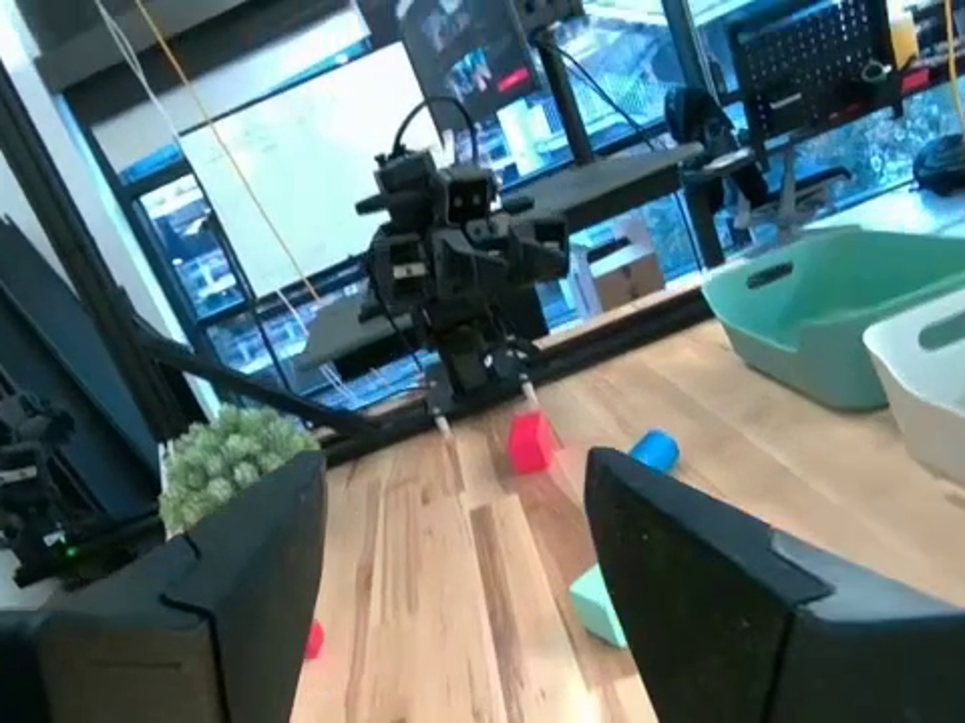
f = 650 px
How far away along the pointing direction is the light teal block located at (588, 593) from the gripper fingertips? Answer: 19.9 centimetres.
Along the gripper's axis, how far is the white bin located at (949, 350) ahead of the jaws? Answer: 28.3 centimetres.
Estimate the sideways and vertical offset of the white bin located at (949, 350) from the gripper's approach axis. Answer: Right by 32.9 centimetres; down by 7.7 centimetres.
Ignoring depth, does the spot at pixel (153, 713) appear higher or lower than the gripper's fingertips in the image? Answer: Lower.
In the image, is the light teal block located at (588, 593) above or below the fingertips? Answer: Below.
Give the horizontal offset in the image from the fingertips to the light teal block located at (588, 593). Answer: Right by 9.3 centimetres.
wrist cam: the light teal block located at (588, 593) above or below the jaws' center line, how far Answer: Down by 19.3 centimetres.
